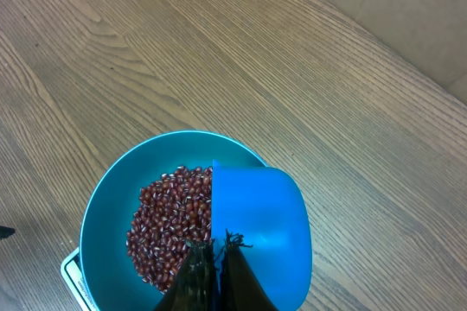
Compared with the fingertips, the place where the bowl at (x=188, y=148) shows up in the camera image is higher.
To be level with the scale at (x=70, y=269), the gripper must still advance 15 cm.
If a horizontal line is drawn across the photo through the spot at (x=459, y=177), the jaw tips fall below it.
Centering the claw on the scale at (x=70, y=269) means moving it 16 cm to the left and 16 cm down.
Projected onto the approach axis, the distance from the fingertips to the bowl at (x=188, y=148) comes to 16 cm.
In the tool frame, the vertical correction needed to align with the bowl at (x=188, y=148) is 3 cm down.
